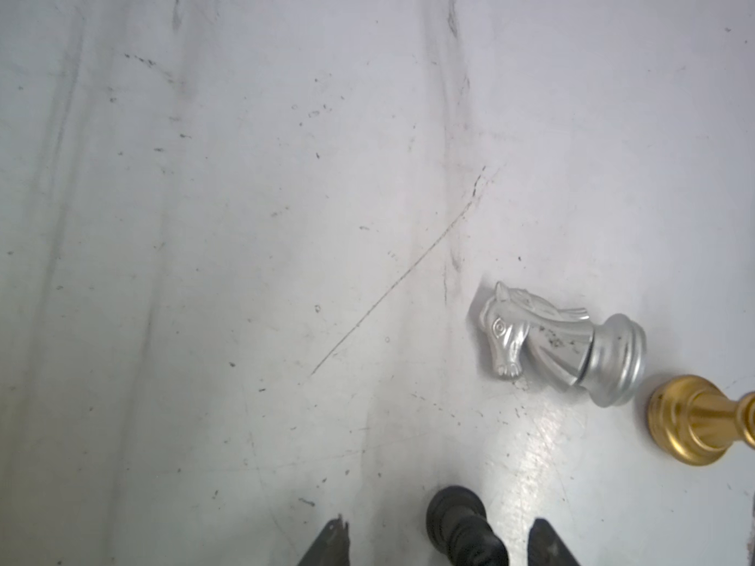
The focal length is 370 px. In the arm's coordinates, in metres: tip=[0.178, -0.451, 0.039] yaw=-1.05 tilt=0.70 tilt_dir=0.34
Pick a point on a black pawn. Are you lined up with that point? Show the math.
Black pawn: at (467, 541)
Where the gripper would land if lowered vertically: (416, 513)
Error right in the picture ≈ 0.009 m
Error up in the picture ≈ -0.001 m
Picture right, in the arm's axes = (cos(yaw), sin(yaw)) = (cos(-1.05), sin(-1.05)) = (0.498, -0.867)
Picture up, in the arm's axes = (-sin(yaw), cos(yaw)) = (0.867, 0.498)
Move = error right · picture right + error up · picture up = 0.009 · (0.498, -0.867) + (-0.001) · (0.867, 0.498) = (0.004, -0.008) m
Goal = tip + move = (0.178, -0.451) + (0.004, -0.008) = (0.182, -0.459) m
Distance to move = √(0.004² + (-0.008)²) = 0.009 m
Lined up (within 0.02 m)? 0.009 < 0.02, so yes
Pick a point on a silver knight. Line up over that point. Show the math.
Silver knight: at (564, 354)
Where the gripper would land if lowered vertically: (416, 513)
Error right in the picture ≈ 0.043 m
Error up in the picture ≈ 0.045 m
Picture right, in the arm's axes = (cos(yaw), sin(yaw)) = (cos(-1.05), sin(-1.05)) = (0.498, -0.867)
Picture up, in the arm's axes = (-sin(yaw), cos(yaw)) = (0.867, 0.498)
Move = error right · picture right + error up · picture up = 0.043 · (0.498, -0.867) + 0.045 · (0.867, 0.498) = (0.060, -0.015) m
Goal = tip + move = (0.178, -0.451) + (0.060, -0.015) = (0.238, -0.466) m
Distance to move = √(0.060² + (-0.015)²) = 0.062 m
Lined up to begin with (within 0.02 m)? 0.062 ≥ 0.02, so no
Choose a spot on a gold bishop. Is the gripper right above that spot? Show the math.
Gold bishop: at (738, 425)
Where the gripper would land if lowered vertically: (416, 513)
Error right in the picture ≈ 0.089 m
Error up in the picture ≈ 0.025 m
Picture right, in the arm's axes = (cos(yaw), sin(yaw)) = (cos(-1.05), sin(-1.05)) = (0.498, -0.867)
Picture up, in the arm's axes = (-sin(yaw), cos(yaw)) = (0.867, 0.498)
Move = error right · picture right + error up · picture up = 0.089 · (0.498, -0.867) + 0.025 · (0.867, 0.498) = (0.066, -0.065) m
Goal = tip + move = (0.178, -0.451) + (0.066, -0.065) = (0.244, -0.516) m
Distance to move = √(0.066² + (-0.065)²) = 0.093 m
Lined up (within 0.02 m)? 0.093 ≥ 0.02, so no
